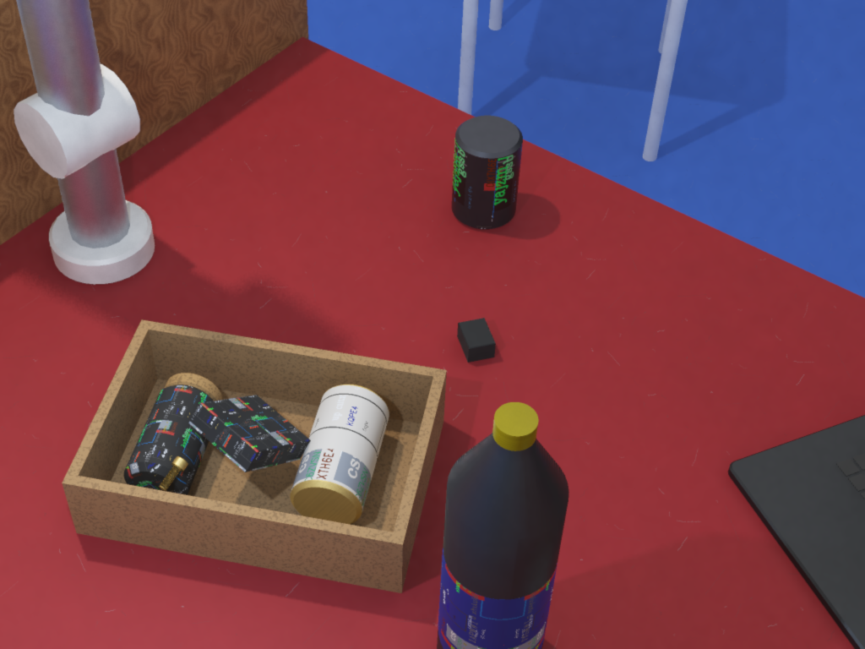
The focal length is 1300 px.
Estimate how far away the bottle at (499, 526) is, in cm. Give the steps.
True span ≈ 8.6 cm
Endpoints: (444, 523), (563, 531)
Apparent span = √((563 − 444)² + (531 − 523)²) = 119 px
Distance from the camera = focal length × true span / apparent span = 1300 × 8.6 / 119 = 93.9 cm
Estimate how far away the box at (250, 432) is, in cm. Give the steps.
True span ≈ 8.4 cm
Endpoints: (213, 401), (285, 462)
Apparent span = √((285 − 213)² + (462 − 401)²) = 94 px
Distance from the camera = focal length × true span / apparent span = 1300 × 8.4 / 94 = 116.2 cm
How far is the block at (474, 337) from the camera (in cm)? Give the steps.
True span ≈ 4.2 cm
Endpoints: (468, 321), (483, 358)
Apparent span = √((483 − 468)² + (358 − 321)²) = 40 px
Distance from the camera = focal length × true span / apparent span = 1300 × 4.2 / 40 = 136.5 cm
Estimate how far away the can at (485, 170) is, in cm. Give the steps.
True span ≈ 12.6 cm
Endpoints: (480, 228), (491, 116)
Apparent span = √((491 − 480)² + (228 − 116)²) = 113 px
Distance from the camera = focal length × true span / apparent span = 1300 × 12.6 / 113 = 145.0 cm
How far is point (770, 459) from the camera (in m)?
1.244
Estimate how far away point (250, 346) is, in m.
1.239
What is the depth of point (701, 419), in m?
1.291
